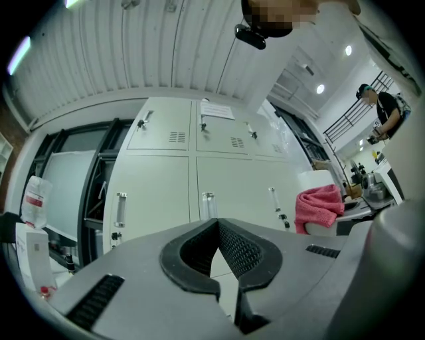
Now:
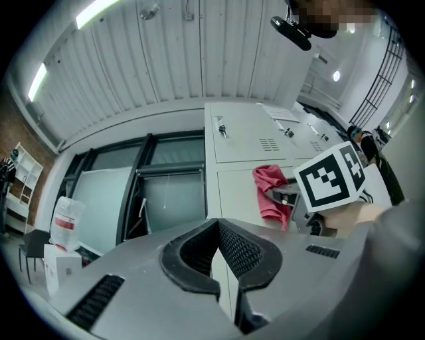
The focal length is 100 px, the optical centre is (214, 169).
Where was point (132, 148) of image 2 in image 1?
[99, 131]
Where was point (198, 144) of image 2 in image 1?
hidden
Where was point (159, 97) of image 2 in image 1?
[130, 83]
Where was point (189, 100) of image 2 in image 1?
[158, 89]
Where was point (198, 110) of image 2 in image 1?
[166, 99]
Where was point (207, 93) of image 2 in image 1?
[176, 84]
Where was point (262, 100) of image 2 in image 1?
[231, 98]
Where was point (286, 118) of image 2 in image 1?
[218, 114]
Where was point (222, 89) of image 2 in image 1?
[191, 82]
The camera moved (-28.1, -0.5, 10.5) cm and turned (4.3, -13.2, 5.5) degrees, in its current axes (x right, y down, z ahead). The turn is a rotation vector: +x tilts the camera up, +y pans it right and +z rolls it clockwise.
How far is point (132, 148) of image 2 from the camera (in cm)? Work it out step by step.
In image 1: (99, 131)
Lens distortion: too large to triangulate
Depth ≈ 149.6 cm
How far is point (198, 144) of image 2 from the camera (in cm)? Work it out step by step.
In image 1: hidden, so can't triangulate
Depth ≈ 154.8 cm
